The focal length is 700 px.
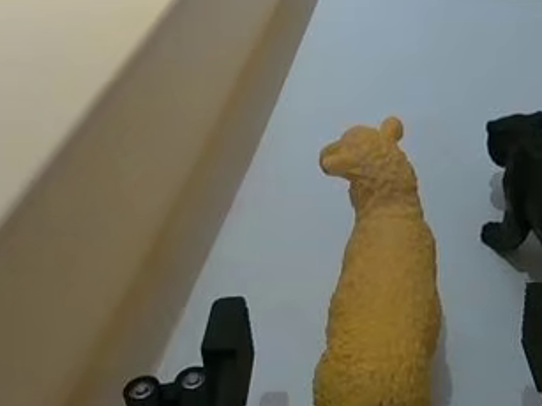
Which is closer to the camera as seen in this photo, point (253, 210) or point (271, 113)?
point (253, 210)

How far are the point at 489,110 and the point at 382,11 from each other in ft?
0.293

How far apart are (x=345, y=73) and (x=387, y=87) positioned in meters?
0.022

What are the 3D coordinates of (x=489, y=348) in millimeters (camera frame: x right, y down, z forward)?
(71, 47, 219)

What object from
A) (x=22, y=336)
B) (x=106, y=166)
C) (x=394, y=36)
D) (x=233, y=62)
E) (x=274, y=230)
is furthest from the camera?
(x=394, y=36)

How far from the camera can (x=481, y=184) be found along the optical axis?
270 millimetres

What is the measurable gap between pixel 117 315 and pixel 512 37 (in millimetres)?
235

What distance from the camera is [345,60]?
329 mm

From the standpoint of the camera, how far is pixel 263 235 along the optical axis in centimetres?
25.9

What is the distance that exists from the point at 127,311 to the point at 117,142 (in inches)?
2.65

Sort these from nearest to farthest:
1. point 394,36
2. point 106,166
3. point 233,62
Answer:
point 106,166, point 233,62, point 394,36

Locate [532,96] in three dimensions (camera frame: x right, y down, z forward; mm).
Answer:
(122, -50, 309)

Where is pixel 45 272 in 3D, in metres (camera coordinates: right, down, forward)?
(-0.054, 0.017, 0.178)

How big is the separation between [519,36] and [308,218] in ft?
0.546

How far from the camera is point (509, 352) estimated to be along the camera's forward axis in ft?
0.714

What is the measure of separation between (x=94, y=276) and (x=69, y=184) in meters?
0.038

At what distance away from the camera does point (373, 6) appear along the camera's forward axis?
35.9cm

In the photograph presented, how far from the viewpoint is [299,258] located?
25.0 centimetres

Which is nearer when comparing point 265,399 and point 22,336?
point 22,336

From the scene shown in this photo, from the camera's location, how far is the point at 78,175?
0.183m

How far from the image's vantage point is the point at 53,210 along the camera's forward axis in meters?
0.176

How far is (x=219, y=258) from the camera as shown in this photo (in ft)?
0.832

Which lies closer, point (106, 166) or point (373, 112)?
point (106, 166)
